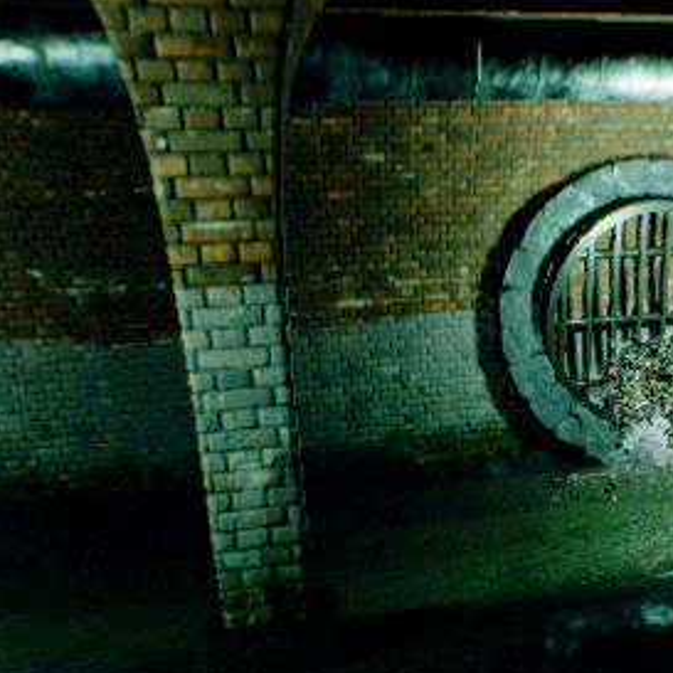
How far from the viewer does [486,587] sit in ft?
19.9

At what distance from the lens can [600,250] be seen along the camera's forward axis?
8823 millimetres

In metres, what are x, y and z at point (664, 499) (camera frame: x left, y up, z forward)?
(-3.51, -1.73, 7.85)

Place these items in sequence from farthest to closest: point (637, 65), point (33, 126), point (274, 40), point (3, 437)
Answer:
point (3, 437) > point (33, 126) > point (637, 65) > point (274, 40)

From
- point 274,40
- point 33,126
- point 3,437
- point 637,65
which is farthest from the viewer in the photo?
point 3,437

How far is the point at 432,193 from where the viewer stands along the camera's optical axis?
28.2 feet

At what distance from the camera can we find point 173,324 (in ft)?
28.6

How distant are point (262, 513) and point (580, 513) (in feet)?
16.3

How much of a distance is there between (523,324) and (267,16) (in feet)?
18.2

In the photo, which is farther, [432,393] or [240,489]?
[432,393]

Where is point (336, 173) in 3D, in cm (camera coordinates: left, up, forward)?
(-8, 159, 848)

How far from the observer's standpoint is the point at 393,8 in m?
6.97

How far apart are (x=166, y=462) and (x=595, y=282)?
16.7ft

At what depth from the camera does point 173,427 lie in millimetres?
8694

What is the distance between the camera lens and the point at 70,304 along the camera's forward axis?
28.5 ft

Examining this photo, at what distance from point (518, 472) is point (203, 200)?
596 centimetres

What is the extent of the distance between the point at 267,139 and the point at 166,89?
43 centimetres

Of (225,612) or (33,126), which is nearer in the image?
(225,612)

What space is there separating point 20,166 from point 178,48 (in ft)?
16.9

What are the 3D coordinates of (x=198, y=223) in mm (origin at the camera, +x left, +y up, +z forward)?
(558, 464, 3742)

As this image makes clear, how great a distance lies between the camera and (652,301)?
8.87 metres

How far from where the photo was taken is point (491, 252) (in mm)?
8781
